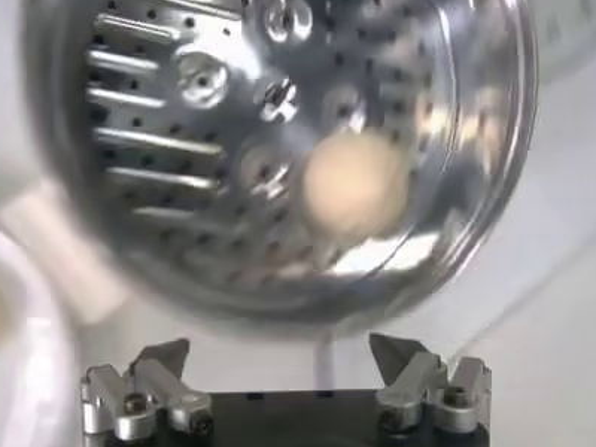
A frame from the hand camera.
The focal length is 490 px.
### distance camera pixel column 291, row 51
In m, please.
0.340

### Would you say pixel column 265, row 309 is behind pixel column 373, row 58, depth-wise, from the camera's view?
No.

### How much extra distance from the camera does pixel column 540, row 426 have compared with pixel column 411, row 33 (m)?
0.269

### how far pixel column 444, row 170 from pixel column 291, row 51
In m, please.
0.135

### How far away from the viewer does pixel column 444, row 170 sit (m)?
0.355

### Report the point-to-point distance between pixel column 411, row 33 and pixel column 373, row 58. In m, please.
0.032

